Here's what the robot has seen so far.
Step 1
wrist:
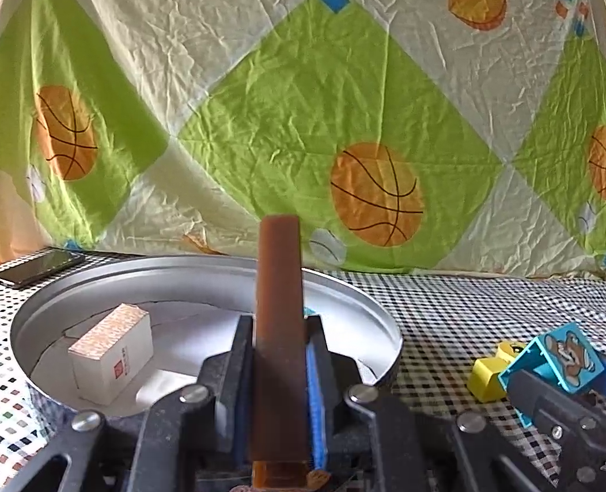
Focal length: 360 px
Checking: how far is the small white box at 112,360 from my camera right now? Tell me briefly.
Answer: Roughly 19.6 cm from the viewpoint.
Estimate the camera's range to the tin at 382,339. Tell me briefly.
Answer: Around 25.1 cm.
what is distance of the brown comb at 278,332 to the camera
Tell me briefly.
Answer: Estimated at 10.7 cm.
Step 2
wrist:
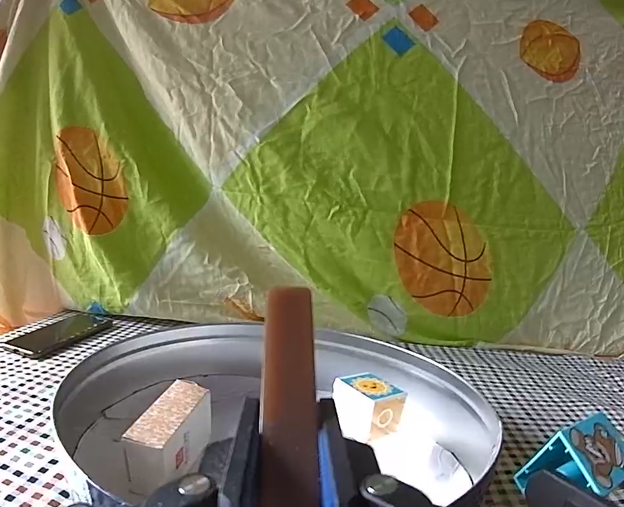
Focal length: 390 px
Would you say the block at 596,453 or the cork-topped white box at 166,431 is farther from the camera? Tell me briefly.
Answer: The cork-topped white box.
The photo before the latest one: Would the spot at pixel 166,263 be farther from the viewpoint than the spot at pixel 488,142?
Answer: no
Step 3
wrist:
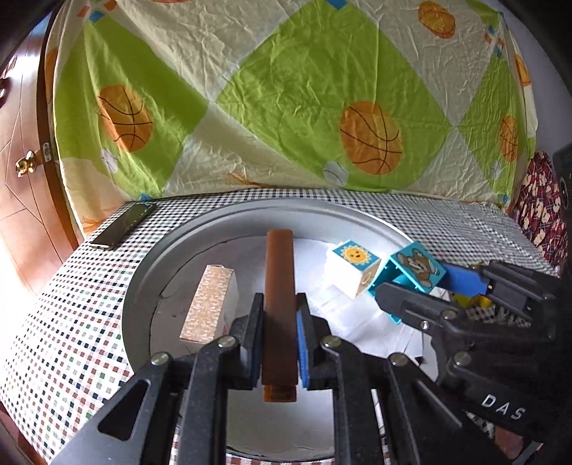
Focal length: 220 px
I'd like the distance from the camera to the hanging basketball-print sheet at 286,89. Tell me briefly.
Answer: Maybe 32.2 cm.
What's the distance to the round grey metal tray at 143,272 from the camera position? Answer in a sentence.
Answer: The round grey metal tray at 143,272 sits about 16.9 cm away.
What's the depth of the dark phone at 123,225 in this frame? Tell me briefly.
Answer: Looks like 33.8 cm.
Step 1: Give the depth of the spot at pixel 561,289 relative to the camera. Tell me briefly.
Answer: Close to 51.9 cm.
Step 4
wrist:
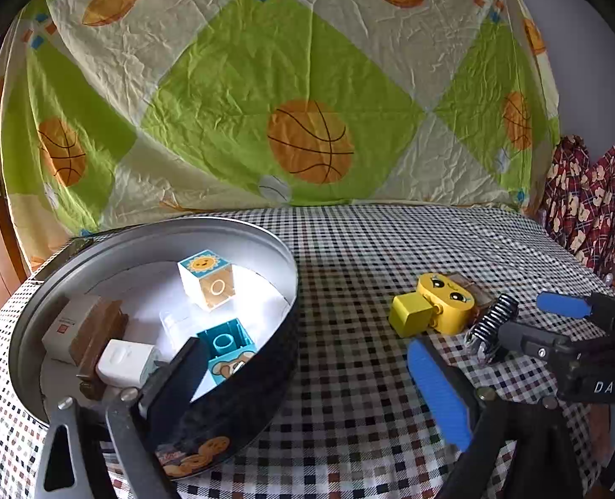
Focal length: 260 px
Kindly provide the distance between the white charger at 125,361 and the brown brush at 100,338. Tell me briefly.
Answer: Roughly 4.3 cm.
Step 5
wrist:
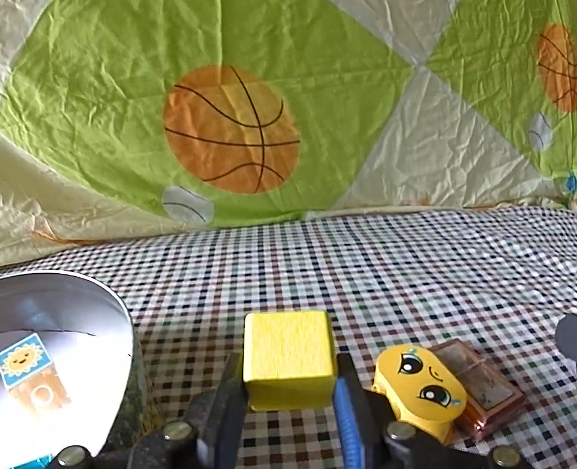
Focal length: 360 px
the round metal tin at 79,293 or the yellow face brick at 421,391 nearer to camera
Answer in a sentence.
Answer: I'd say the yellow face brick.
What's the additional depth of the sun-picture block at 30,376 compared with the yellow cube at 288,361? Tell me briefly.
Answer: Looks like 2.9 cm.
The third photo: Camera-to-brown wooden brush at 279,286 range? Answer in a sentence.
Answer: The camera is 11.3 cm from the brown wooden brush at 279,286.
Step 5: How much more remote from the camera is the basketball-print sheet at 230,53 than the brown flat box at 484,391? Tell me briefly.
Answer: Something like 18.5 cm.
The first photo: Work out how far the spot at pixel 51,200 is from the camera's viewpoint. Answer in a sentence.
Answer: I'd estimate 47.9 cm.
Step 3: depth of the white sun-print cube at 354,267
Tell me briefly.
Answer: About 17.0 cm.
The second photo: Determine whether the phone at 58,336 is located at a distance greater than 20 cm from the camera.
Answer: yes
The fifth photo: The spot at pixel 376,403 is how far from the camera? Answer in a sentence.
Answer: The camera is 8.4 cm from the spot at pixel 376,403.
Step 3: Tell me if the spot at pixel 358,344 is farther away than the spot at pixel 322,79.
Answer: no
